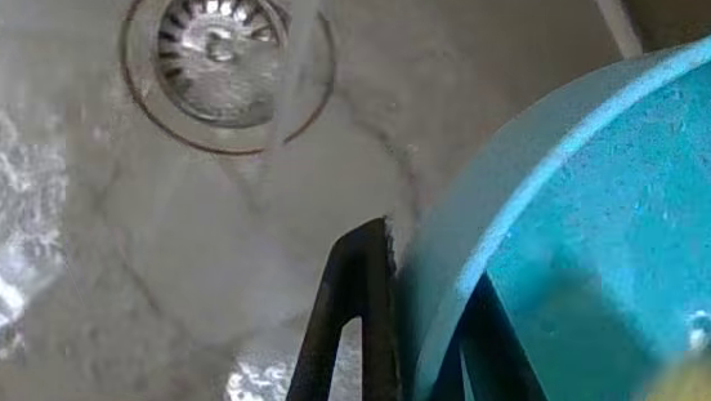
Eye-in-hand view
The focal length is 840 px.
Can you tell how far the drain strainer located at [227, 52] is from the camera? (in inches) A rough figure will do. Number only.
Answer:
19
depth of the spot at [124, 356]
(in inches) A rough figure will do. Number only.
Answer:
16
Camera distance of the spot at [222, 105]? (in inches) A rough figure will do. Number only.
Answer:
18
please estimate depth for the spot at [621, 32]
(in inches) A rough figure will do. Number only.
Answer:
21
